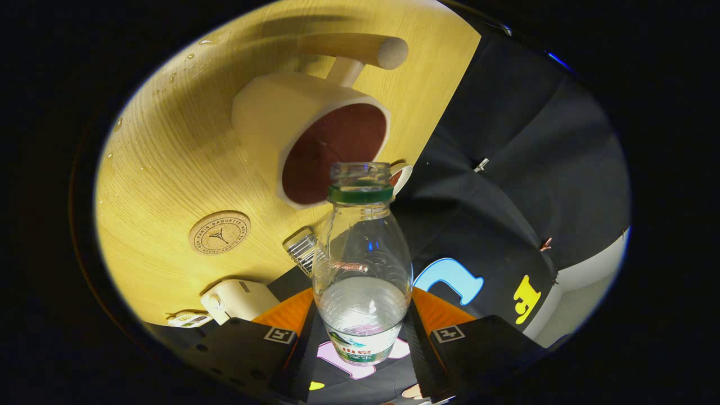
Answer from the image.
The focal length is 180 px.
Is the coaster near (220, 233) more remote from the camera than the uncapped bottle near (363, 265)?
yep

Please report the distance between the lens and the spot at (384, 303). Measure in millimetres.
The spot at (384, 303) sits 88 mm from the camera.

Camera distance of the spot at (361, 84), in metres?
Measured from the camera, the spot at (361, 84) is 0.183 m away.

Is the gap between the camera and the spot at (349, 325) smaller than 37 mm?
nope

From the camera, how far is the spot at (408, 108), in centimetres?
The range from the camera to the spot at (408, 108) is 32.0 cm.

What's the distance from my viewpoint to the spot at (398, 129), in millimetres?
From the lens, the spot at (398, 129) is about 369 mm away.

